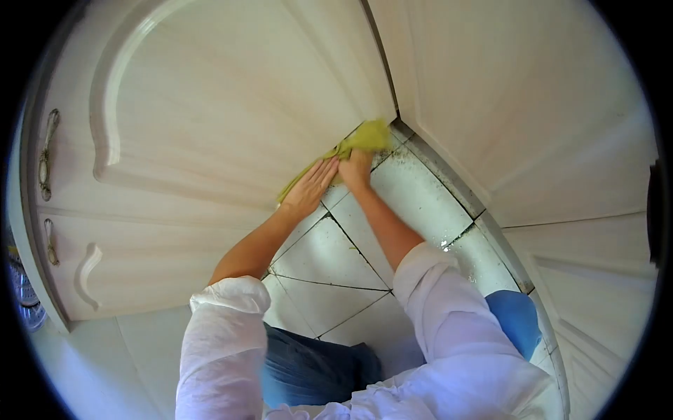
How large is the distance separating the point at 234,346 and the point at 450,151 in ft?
1.535

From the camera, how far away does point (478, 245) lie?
1.587 ft

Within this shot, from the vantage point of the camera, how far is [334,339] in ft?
2.005

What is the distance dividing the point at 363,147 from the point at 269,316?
668mm

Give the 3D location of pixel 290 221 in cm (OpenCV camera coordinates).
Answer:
(-8.4, 1.4, 39.8)

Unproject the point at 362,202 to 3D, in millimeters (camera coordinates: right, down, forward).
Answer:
(52, -23, 410)

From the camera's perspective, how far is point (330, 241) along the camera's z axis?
0.649 meters

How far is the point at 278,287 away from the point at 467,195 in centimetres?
67.2

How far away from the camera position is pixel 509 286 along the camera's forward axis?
1.432ft

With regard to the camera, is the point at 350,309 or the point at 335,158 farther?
the point at 350,309

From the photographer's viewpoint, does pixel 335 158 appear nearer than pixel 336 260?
Yes

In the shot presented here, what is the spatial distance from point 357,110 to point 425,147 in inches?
10.14

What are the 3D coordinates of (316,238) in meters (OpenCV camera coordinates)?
(-0.059, 0.075, 0.669)

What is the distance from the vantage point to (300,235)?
2.280 feet

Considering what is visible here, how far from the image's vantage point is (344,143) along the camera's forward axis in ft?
1.401

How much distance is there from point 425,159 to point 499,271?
1.262 ft

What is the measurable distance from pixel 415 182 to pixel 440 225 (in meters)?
0.139

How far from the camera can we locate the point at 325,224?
65.9 centimetres

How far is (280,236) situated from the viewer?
0.376 m

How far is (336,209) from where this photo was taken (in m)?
0.647
